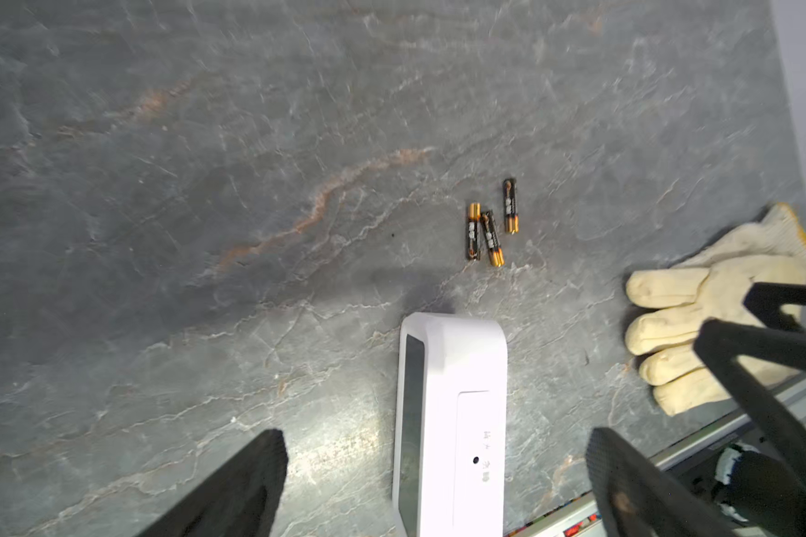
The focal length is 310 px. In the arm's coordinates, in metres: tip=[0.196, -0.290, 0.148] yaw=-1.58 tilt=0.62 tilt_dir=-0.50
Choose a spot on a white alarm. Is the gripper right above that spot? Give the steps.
White alarm: at (447, 483)
Spot straight below the gripper: (368, 360)
Gap right in the picture ~ 0.032 m
Gap up in the picture ~ -0.048 m
Picture right, in the arm's axes = (cos(yaw), sin(yaw)) = (cos(-1.58), sin(-1.58)) = (-0.009, -1.000)
Picture up, in the arm's axes = (-sin(yaw), cos(yaw)) = (1.000, -0.009)
Move = gap right * picture right + gap up * picture up = 0.032 * (-0.009, -1.000) + (-0.048) * (1.000, -0.009) = (-0.048, -0.032) m
Target = tip + move = (0.196, -0.290) + (-0.048, -0.032) = (0.148, -0.322) m
Distance to move = sqrt((-0.048)**2 + (-0.032)**2) = 0.058 m
Lined up (within 0.02 m)? 0.058 >= 0.02, so no
